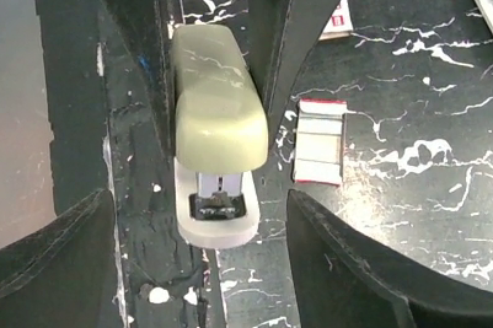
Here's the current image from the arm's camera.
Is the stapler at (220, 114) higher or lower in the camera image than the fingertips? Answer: Higher
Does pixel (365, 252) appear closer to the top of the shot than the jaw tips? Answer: No
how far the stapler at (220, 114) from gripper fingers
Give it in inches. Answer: Approx. 1.1 in
